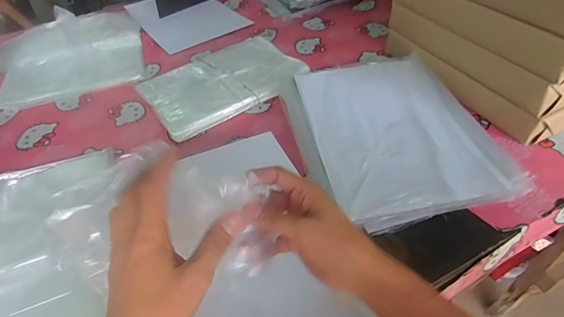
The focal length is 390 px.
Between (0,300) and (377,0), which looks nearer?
(0,300)

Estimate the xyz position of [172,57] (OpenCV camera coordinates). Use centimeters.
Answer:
(-28.4, -26.4, 101.9)

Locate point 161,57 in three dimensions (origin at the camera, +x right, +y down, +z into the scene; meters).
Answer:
(-0.312, -0.260, 1.010)

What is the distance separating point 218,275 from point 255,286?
0.040 meters

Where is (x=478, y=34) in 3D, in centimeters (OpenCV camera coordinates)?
(33.9, -21.4, 67.7)

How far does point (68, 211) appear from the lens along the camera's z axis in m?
0.330

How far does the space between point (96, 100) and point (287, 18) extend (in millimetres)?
551

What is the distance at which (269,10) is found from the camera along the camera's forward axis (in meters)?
1.153

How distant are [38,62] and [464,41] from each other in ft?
3.258

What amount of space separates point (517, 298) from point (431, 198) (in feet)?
3.323

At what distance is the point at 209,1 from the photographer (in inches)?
47.21

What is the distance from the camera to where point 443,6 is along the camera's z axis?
28.58 inches

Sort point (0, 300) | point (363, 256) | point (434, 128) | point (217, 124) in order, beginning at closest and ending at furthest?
point (363, 256) → point (0, 300) → point (434, 128) → point (217, 124)

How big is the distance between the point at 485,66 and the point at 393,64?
0.596ft

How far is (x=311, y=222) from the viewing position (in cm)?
32.9

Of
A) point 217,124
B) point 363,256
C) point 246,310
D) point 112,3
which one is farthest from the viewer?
point 112,3

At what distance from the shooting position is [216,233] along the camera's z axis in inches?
11.92

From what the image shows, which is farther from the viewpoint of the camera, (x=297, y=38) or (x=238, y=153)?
(x=297, y=38)

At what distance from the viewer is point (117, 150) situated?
2.412ft

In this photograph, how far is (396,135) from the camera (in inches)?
26.44

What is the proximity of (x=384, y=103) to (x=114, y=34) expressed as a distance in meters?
0.773

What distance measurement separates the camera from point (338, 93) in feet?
2.499

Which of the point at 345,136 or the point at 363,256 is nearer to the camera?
the point at 363,256
